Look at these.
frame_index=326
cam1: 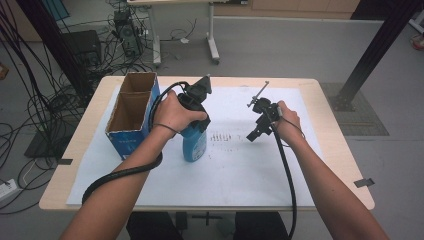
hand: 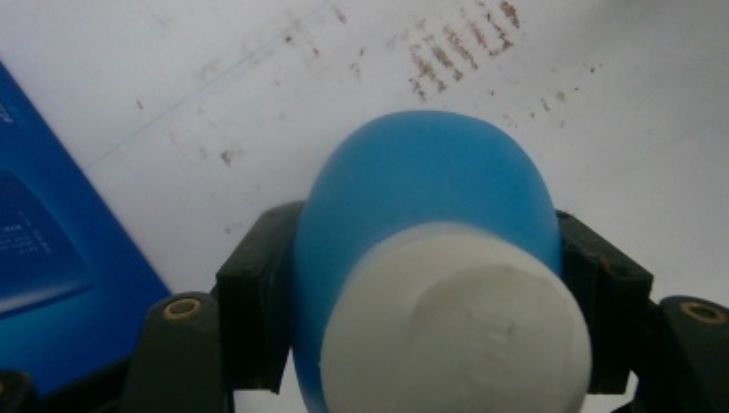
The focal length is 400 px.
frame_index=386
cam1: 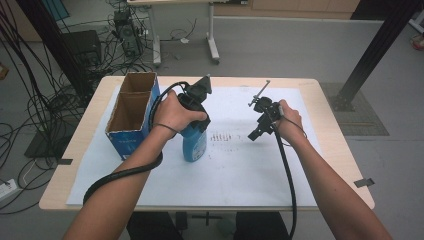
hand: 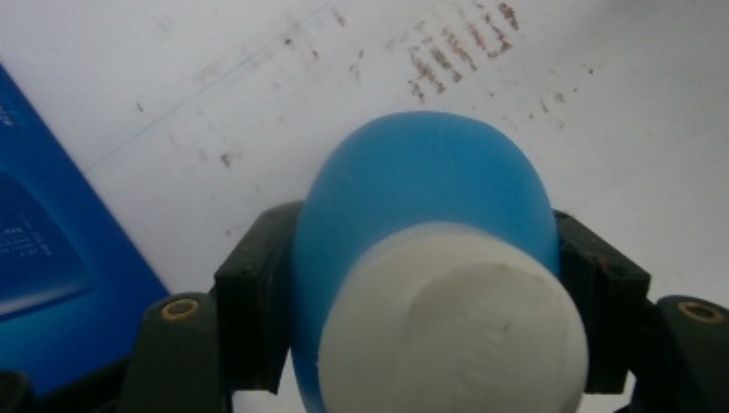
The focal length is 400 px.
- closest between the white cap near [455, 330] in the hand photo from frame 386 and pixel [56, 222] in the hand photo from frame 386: The white cap near [455, 330] in the hand photo from frame 386
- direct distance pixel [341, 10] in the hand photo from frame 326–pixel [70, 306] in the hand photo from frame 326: 0.197 m
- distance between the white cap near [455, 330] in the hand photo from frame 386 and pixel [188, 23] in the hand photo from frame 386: 0.238 m
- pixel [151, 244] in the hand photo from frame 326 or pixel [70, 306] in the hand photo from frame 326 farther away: Pixel [151, 244] in the hand photo from frame 326
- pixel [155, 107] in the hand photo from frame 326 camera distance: 0.232 m
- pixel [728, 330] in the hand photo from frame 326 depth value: 0.061 m
